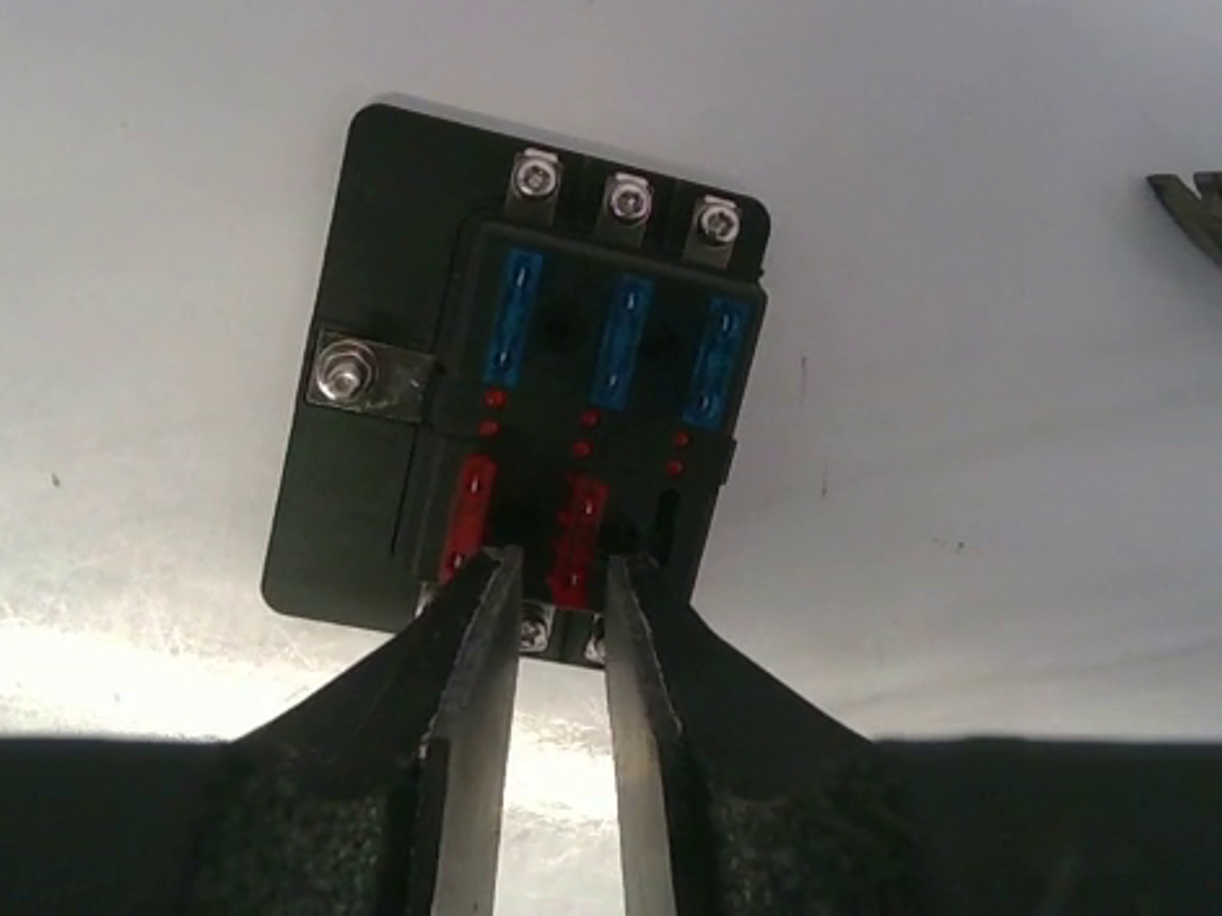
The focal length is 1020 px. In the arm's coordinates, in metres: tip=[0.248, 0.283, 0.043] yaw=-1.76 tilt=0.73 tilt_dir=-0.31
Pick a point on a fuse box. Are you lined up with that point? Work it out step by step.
Fuse box: pixel (548, 406)
Spot straight below the gripper: (538, 557)
Gap right in the image ≈ 0.002 m
Gap up in the image ≈ 0.024 m
Image right, in the arm's axes = (cos(yaw), sin(yaw)) = (cos(-1.76), sin(-1.76)) = (-0.188, -0.982)
Image up, in the arm's axes = (-sin(yaw), cos(yaw)) = (0.982, -0.188)
Move = gap right × image right + gap up × image up = 0.002 × (-0.188, -0.982) + 0.024 × (0.982, -0.188) = (0.023, -0.006) m
Target = tip + move = (0.248, 0.283) + (0.023, -0.006) = (0.271, 0.277) m
Distance to move = √(0.023² + (-0.006)²) = 0.024 m
Lined up (within 0.02 m)? 0.024 ≥ 0.02, so no
